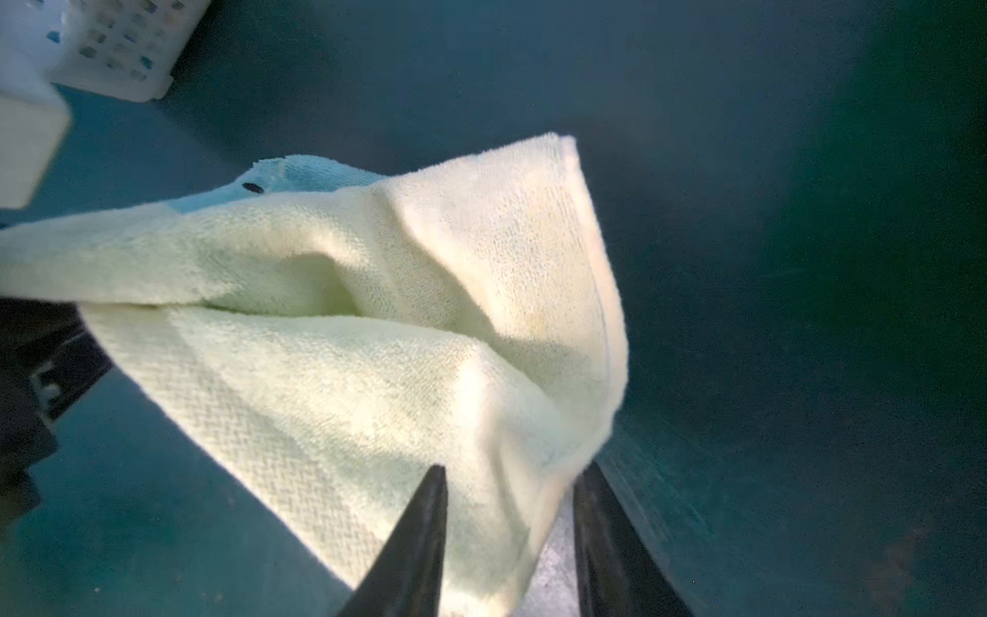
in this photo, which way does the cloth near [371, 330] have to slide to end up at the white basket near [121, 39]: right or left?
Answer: Left.
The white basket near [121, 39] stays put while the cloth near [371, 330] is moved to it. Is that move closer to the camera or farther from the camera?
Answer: Farther.
